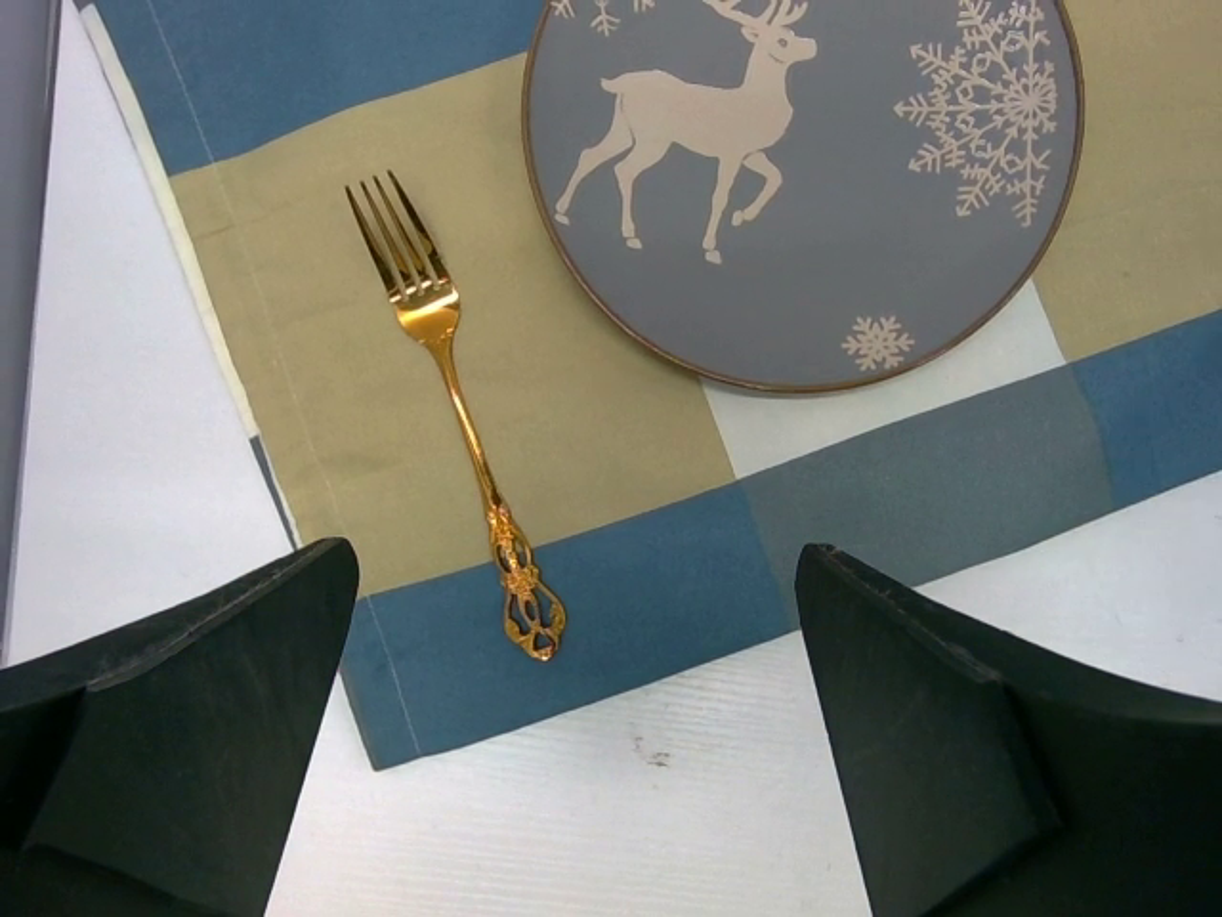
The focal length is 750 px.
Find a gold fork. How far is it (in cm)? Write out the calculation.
Location: (422, 291)
Edges: (378, 177), (552, 656)
Span in pixels = √((552 − 378)² + (656 − 177)²) = 510 px
Real span ≈ 20.9 cm
Depth = focal length × real span / span in pixels = 750 × 20.9 / 510 = 30.7 cm
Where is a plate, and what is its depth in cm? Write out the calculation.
Location: (799, 195)
Edges: (535, 195), (1068, 195)
Span in pixels = 1068 − 535 = 533 px
Real span ≈ 20.4 cm
Depth = focal length × real span / span in pixels = 750 × 20.4 / 533 = 28.7 cm
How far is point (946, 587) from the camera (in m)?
0.302
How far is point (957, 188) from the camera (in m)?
0.291
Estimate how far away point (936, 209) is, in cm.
29.1
